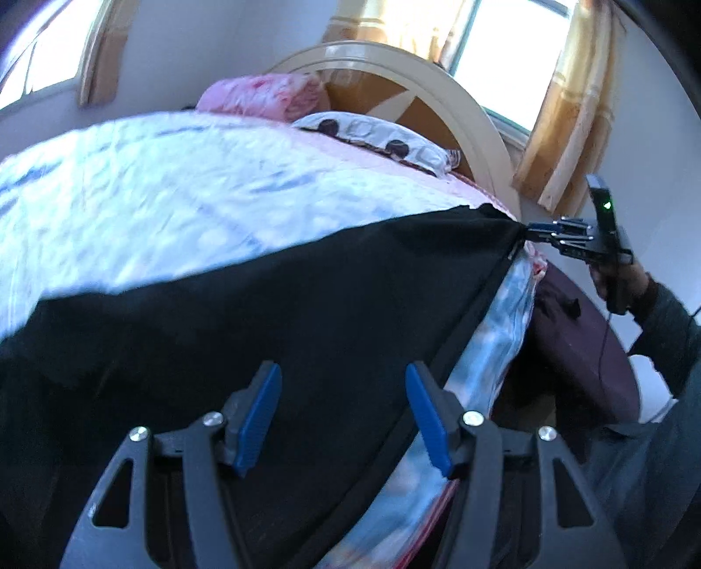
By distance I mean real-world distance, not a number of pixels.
Based on this photo, what's the distance between the spot at pixel column 451, row 375 and the spot at pixel column 456, row 230? approx. 20.1 centimeters
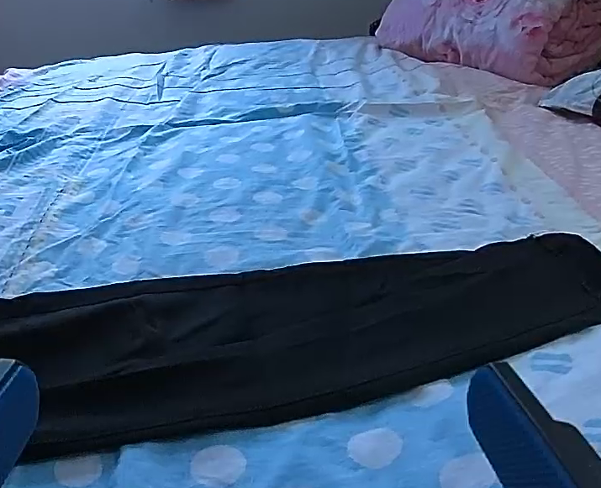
Based on this photo, what's the distance between the spot at pixel column 145, row 453 and the spot at pixel column 460, row 43? approx. 109.6 centimeters
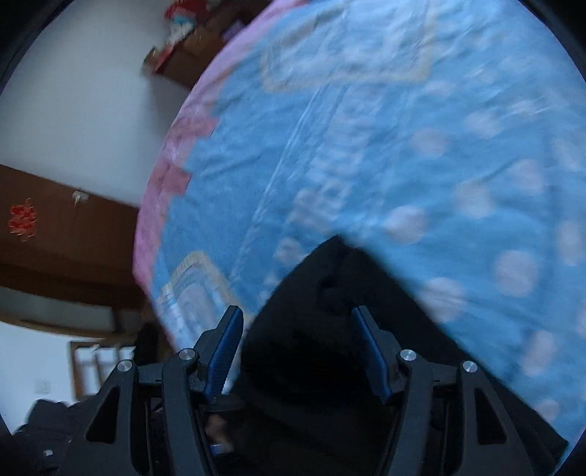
Based on this photo, what's the distance between the spot at pixel column 184, row 339 and the spot at pixel column 325, row 203? approx. 28.7 centimeters
